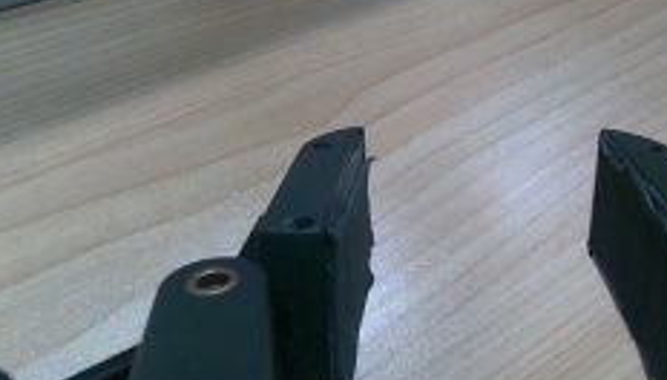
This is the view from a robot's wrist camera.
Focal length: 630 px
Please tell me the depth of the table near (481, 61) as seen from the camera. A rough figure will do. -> 21 cm
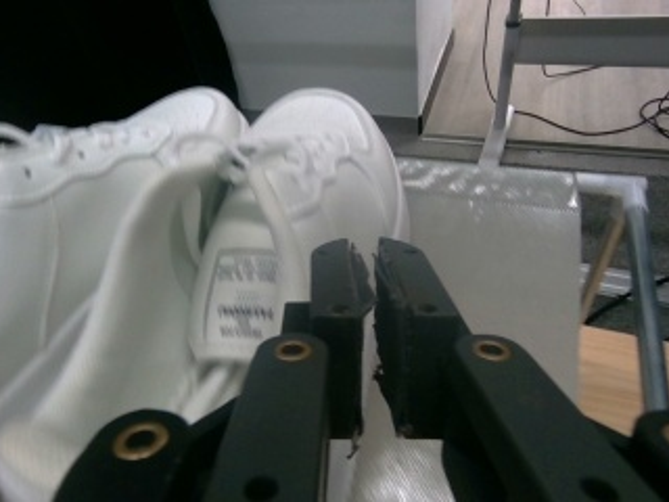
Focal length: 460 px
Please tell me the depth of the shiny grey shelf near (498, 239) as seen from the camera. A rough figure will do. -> 25 cm
